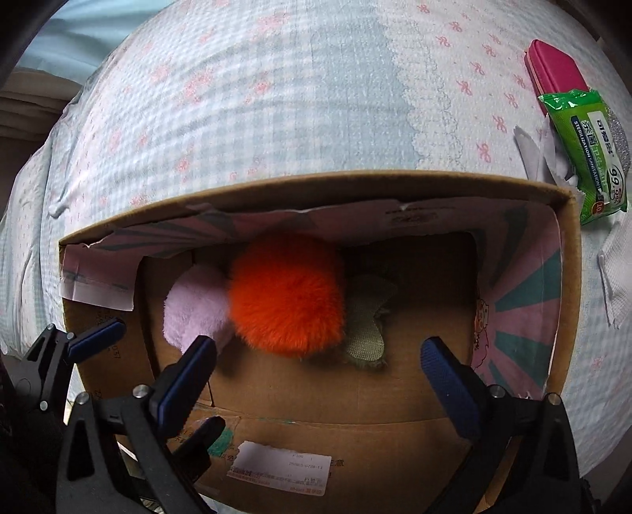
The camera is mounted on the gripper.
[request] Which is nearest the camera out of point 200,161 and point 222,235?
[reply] Between point 200,161 and point 222,235, the one closer to the camera is point 222,235.
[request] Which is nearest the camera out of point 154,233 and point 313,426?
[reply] Between point 154,233 and point 313,426, the one closer to the camera is point 154,233.
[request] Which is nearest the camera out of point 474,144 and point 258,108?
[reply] Between point 474,144 and point 258,108, the one closer to the camera is point 474,144.
